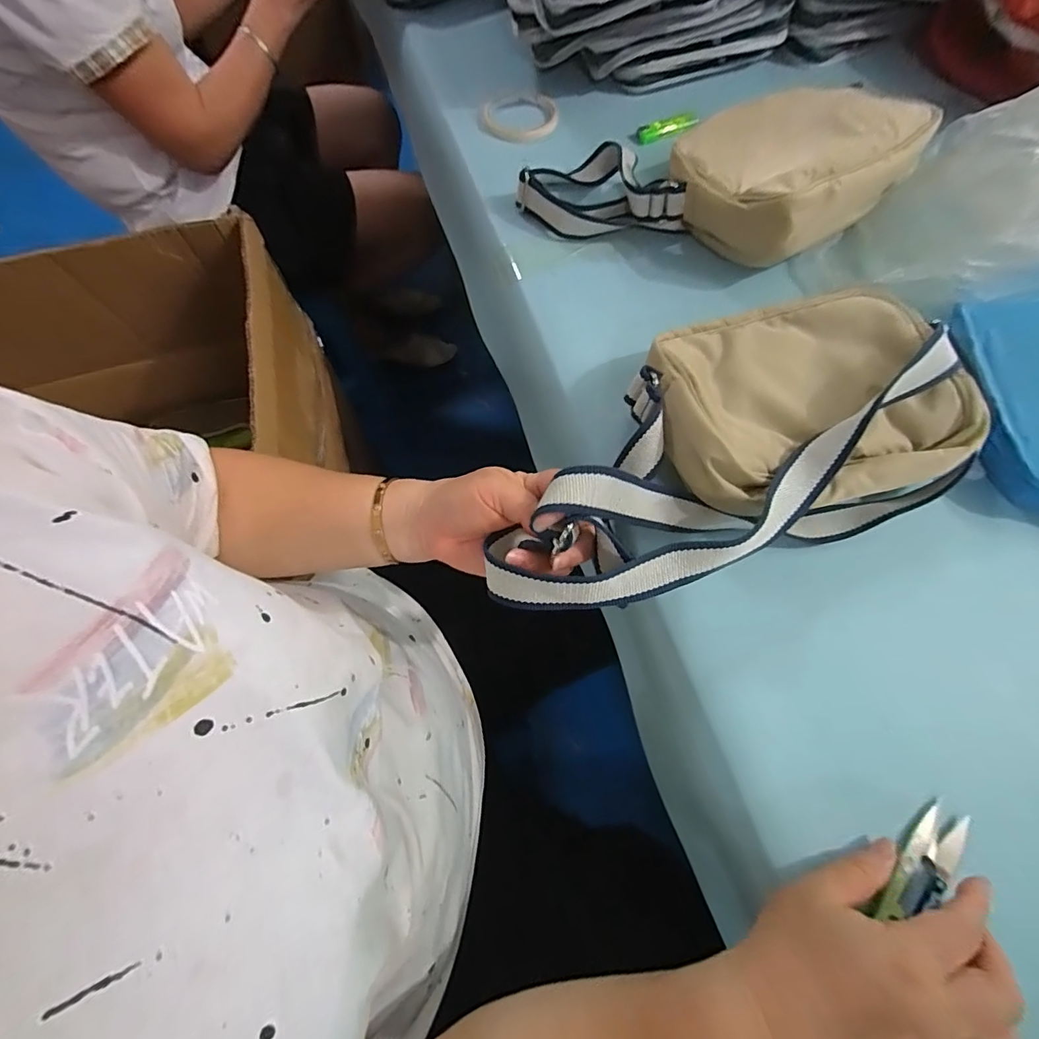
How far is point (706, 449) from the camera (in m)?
0.316
